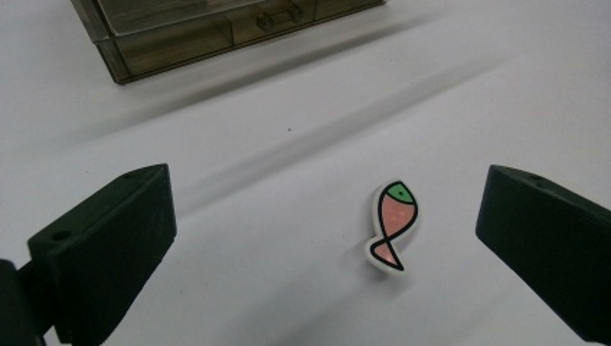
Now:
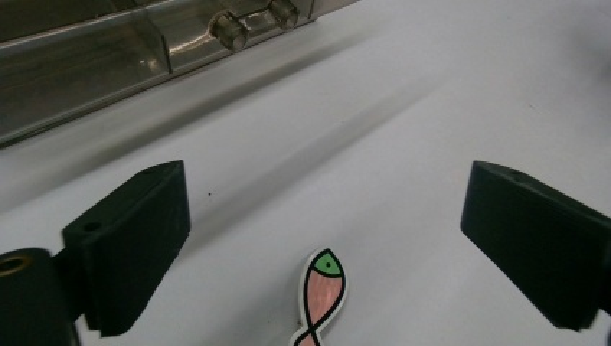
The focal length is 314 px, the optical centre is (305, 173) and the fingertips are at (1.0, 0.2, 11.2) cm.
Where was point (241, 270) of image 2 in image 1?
[318, 190]
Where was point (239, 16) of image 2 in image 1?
out of view
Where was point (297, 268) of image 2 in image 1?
[371, 193]
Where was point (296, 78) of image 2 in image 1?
[366, 47]
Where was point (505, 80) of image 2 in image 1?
[582, 57]
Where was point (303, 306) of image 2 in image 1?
[378, 220]
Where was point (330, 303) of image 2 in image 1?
[404, 223]
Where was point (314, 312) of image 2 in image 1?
[389, 227]
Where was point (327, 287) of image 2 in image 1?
[400, 210]
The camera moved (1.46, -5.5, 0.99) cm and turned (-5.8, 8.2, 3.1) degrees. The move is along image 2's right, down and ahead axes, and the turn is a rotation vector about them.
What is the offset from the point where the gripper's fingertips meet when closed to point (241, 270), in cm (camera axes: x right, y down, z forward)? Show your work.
Same point in image 1: (318, 190)
Lens distortion: small
Corrected for the turn = (318, 190) rotated by (5.8, -8.2, -3.1) degrees = (273, 159)
Shift in y = 159 - 270 = -111 px
Pixels from centre = 159 - 173 = -14 px
Depth = (focal length * move down - pixels from centre * move ahead) / shift = (314 * (-5.5) - (-14) * 0.99) / (-111) = (-1727 - (-13.86)) / (-111) = -1713.14 / (-111) = 15.4 cm
Right of the camera = (x - centre x) * depth / focal length = (241 - 305) * 15.4 / 314 = -3.1 cm
Down from the camera = (y - centre y) * depth / focal length = (270 - 173) * 15.4 / 314 = 4.8 cm
Offset = (right, down, depth) - fingertips = (-3.1, 4.8, 15.4) - (1.0, 0.2, 11.2) = (-4.1, 4.6, 4.2) cm
Between the fingers? no
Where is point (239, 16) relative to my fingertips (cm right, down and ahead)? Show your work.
Same point in image 1: out of view, so can't triangulate
Estimated depth: about 11.7 cm
Right of the camera = (x - centre x) * depth / focal length = (239 - 305) * 11.7 / 314 = -2.5 cm
Down from the camera = (y - centre y) * depth / focal length = (16 - 173) * 11.7 / 314 = -5.8 cm
Offset = (right, down, depth) - fingertips = (-2.5, -5.8, 11.7) - (1.0, 0.2, 11.2) = (-3.5, -6.0, 0.5) cm
Between the fingers? no
